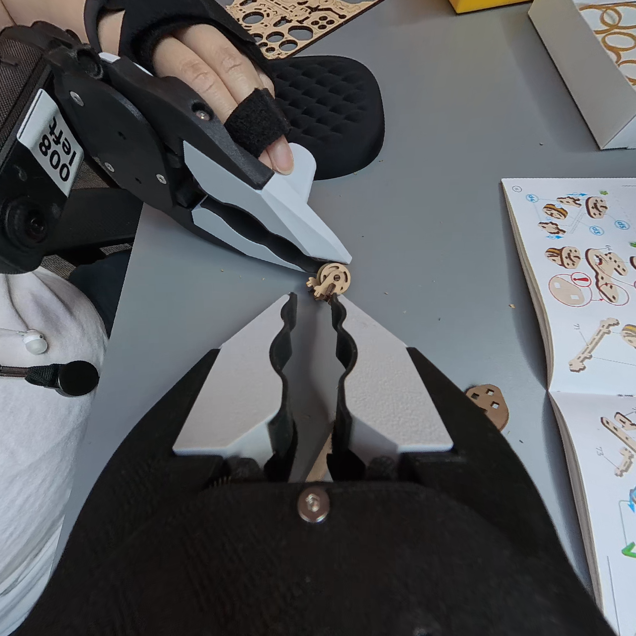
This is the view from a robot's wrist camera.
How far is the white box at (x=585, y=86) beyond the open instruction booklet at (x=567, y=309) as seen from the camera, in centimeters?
5.7 centimetres

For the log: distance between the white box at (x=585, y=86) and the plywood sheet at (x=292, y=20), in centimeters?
28.2 centimetres

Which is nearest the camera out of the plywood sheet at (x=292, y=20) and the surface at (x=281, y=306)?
The surface at (x=281, y=306)

